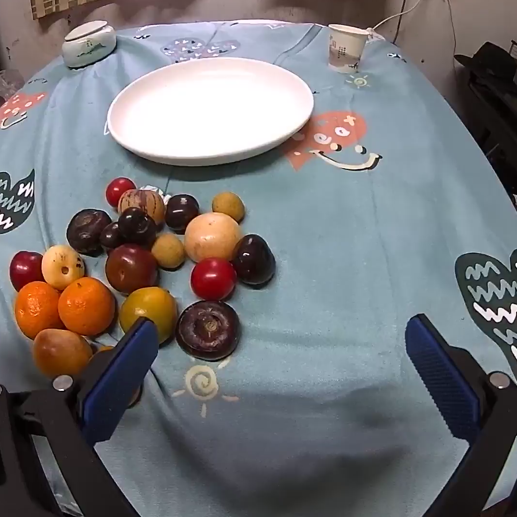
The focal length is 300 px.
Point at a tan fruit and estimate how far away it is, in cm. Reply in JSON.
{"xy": [213, 234], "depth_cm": 21.8}
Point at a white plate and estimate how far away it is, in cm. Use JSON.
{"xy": [213, 110], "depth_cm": 35.6}
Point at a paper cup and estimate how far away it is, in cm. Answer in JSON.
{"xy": [347, 40], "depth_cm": 41.9}
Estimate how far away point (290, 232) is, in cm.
25.5
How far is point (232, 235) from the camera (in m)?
0.22
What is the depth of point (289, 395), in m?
0.18
